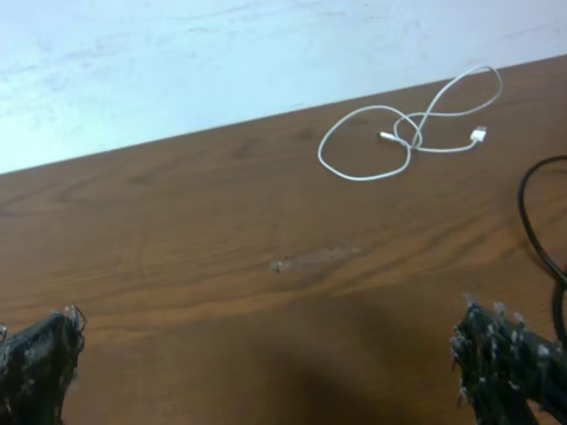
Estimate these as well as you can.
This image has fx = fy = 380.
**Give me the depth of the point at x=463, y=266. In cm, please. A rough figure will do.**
32cm

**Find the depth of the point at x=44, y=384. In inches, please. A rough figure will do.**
3in

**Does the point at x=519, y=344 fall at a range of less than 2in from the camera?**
no

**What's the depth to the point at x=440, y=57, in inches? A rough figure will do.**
23in

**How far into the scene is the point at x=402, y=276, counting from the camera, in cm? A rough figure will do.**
32cm

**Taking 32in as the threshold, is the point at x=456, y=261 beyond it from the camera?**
no

